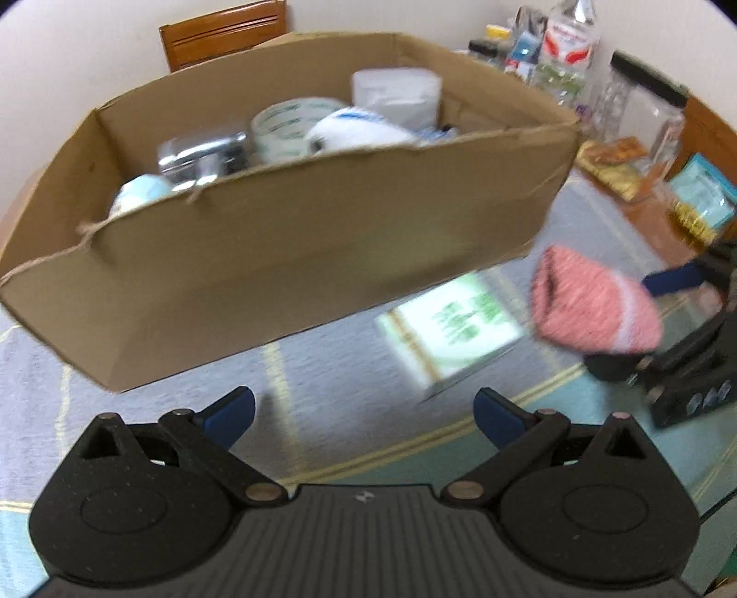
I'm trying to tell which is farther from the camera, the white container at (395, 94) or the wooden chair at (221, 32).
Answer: wooden chair
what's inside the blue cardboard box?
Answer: the box is brown, with assorted small items inside
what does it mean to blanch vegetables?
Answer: boil them briefly, then cool them in ice water
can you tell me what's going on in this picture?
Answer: a gripper is over a table with a striped cloth, where an open cardboard box full of small items sits near a white and green package, while another gripper on the right is at a pinkish-red cloth.
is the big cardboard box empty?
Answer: no, there are things in it
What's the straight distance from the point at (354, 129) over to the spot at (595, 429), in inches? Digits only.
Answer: 7.3
